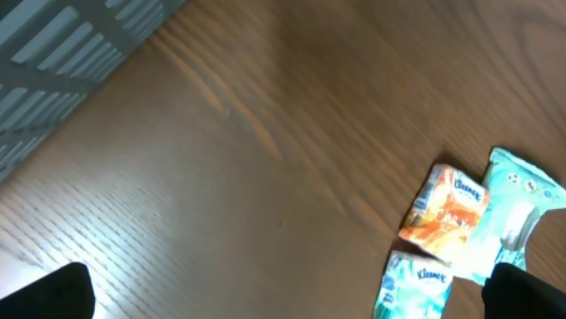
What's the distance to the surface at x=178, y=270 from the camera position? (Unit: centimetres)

33.6 centimetres

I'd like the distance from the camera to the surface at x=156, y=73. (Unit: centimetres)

32.4 centimetres

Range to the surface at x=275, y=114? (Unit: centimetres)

34.3 centimetres

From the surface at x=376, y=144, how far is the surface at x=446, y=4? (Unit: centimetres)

14.4 centimetres

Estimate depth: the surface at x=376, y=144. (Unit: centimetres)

36.1 centimetres

